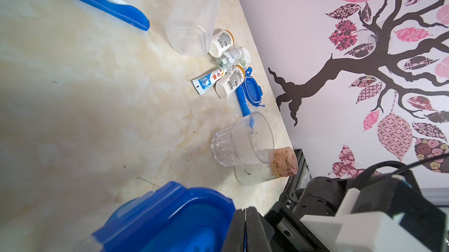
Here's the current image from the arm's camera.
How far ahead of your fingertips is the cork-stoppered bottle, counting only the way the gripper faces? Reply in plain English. 173 millimetres along the approach axis.
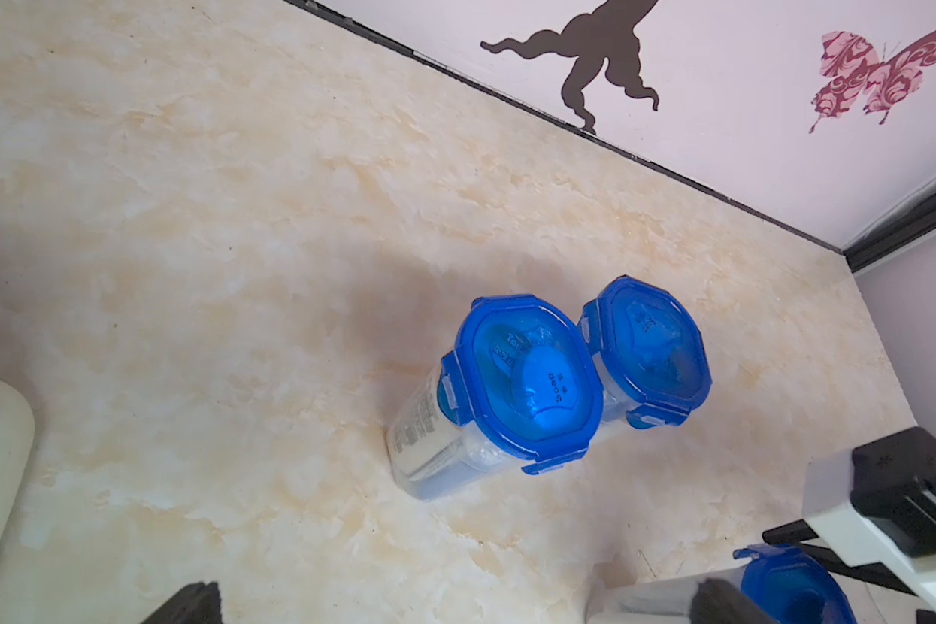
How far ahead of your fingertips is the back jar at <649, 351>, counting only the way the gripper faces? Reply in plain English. 193 millimetres along the approach axis.
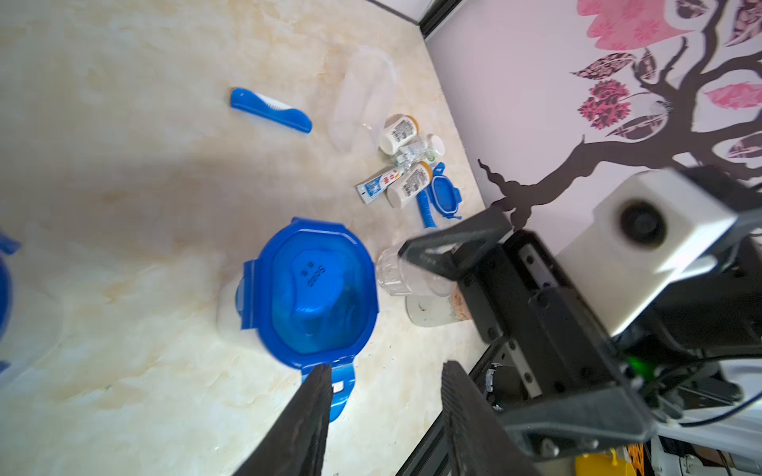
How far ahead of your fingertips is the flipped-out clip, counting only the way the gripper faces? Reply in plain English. 37 millimetres along the approach axis.
